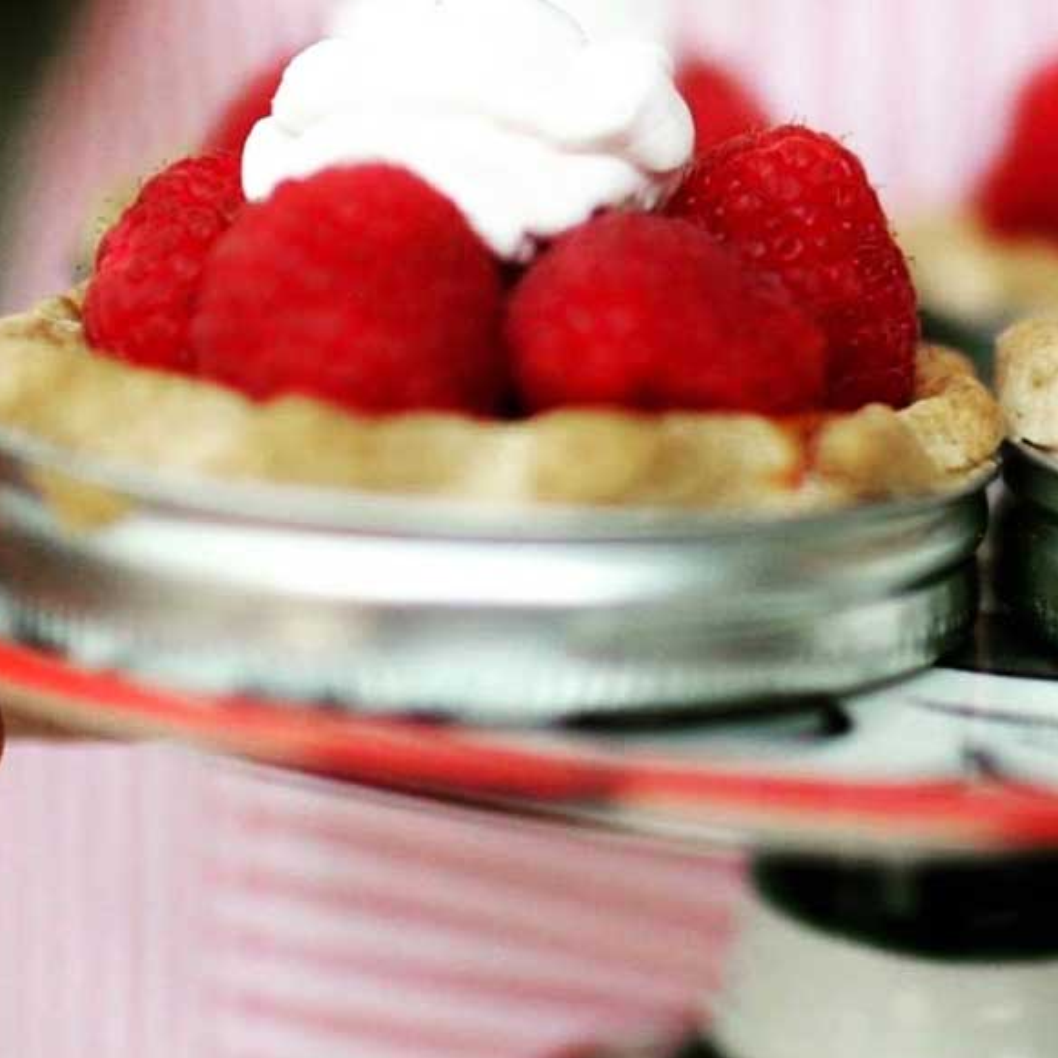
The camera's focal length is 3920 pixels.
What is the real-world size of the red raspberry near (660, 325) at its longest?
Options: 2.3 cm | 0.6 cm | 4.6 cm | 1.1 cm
2.3 cm
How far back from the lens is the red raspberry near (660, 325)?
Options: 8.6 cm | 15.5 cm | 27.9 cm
27.9 cm
